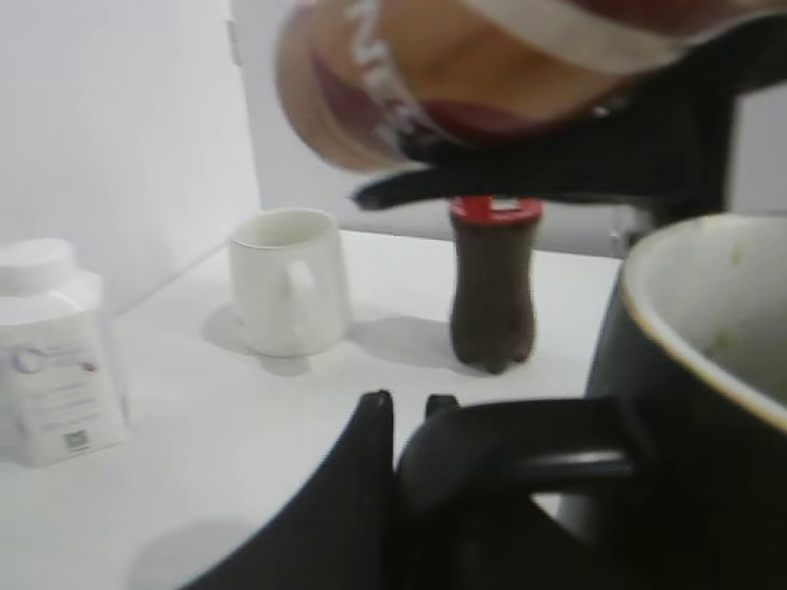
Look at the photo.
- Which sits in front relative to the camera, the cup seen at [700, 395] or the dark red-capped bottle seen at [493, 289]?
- The cup.
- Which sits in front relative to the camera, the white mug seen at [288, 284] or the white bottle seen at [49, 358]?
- The white bottle.
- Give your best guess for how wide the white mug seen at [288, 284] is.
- Around 0.084m.
